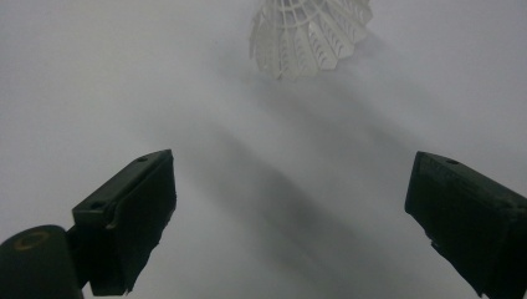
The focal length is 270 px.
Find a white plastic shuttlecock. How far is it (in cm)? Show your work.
Pixel: (308, 31)
Edges: (250, 39), (358, 39)
Apparent span = 358 - 250 = 108 px
True span ≈ 6.7 cm
Distance = focal length * true span / apparent span = 270 * 6.7 / 108 = 16.8 cm
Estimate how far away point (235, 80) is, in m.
0.165
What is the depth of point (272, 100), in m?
0.162
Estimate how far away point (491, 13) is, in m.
0.164
